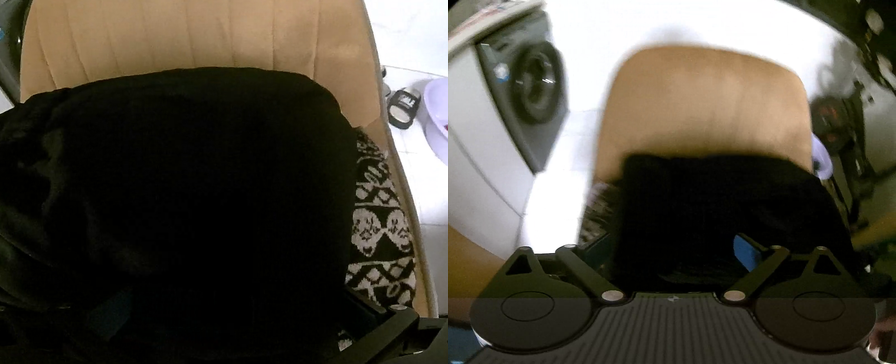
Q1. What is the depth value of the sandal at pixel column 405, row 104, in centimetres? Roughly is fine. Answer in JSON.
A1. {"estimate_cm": 106}

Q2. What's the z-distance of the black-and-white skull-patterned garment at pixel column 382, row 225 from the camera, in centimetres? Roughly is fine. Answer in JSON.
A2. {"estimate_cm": 17}

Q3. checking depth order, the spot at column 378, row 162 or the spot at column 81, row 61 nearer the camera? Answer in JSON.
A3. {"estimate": "spot at column 378, row 162"}

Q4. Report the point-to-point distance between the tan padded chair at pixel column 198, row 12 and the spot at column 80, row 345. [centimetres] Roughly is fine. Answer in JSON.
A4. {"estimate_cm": 28}

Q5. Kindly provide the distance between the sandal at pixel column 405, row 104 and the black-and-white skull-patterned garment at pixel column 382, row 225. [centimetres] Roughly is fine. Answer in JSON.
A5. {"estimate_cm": 115}

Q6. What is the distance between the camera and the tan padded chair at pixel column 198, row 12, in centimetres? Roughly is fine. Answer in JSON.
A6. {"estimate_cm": 26}

